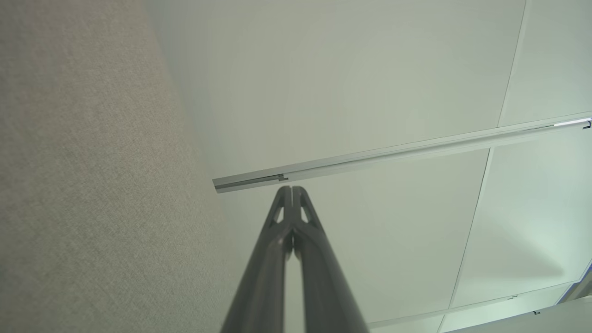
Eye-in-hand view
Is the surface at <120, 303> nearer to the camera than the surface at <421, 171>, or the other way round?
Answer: The surface at <120, 303>.
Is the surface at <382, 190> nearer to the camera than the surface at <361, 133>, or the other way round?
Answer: The surface at <361, 133>.
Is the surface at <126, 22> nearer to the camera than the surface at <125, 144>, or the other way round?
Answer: The surface at <125, 144>.
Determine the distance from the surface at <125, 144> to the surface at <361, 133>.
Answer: 67.2 cm.
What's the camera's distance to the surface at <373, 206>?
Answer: 90.1 cm.
